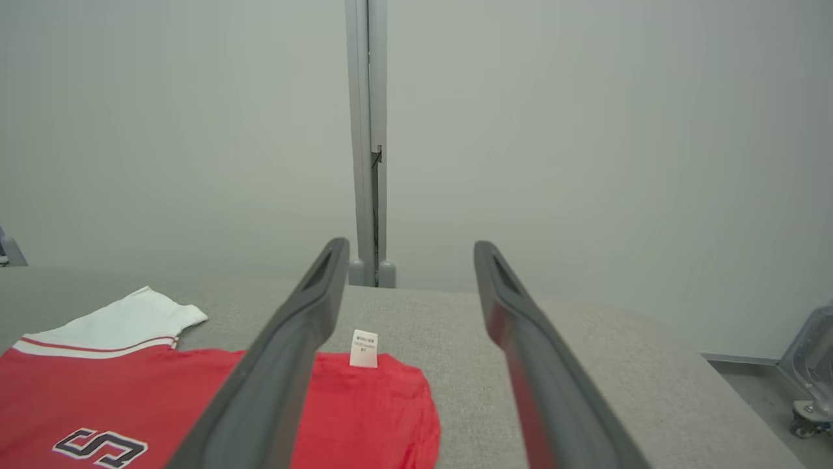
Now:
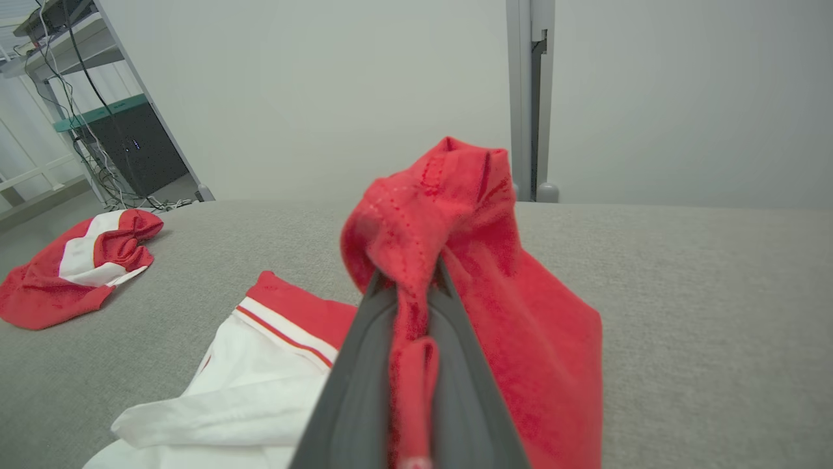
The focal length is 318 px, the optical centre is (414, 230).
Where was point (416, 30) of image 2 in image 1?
[274, 125]
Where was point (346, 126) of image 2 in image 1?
[199, 196]
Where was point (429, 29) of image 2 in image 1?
[286, 127]
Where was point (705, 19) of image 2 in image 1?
[485, 157]
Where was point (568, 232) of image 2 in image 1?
[368, 319]
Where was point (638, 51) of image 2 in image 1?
[444, 172]
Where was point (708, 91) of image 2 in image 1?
[491, 204]
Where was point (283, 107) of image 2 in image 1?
[127, 168]
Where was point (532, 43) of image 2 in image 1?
[372, 154]
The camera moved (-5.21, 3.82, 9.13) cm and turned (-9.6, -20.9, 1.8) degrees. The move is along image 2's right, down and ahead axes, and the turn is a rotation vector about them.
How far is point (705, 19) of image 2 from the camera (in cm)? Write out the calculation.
Match in image 1: (485, 157)
Lens distortion: too large to triangulate
Depth by eye ≈ 39.0 cm
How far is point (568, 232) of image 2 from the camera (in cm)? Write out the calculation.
Match in image 1: (368, 319)
Lens distortion: small
With the camera's turn undone = (368, 319) rotated by (9.6, 20.9, -1.8) degrees = (487, 264)
Shift in x = 487 − 568 = -81 px
Pixels from centre = 487 − 414 = 73 px
Depth = (focal length × move right − pixels from centre × move ahead) / shift = (318 × (-5.21) − 73 × 9.13) / (-81) = (-1656.78 − 666.49) / (-81) = -2323.27 / (-81) = 28.7 cm
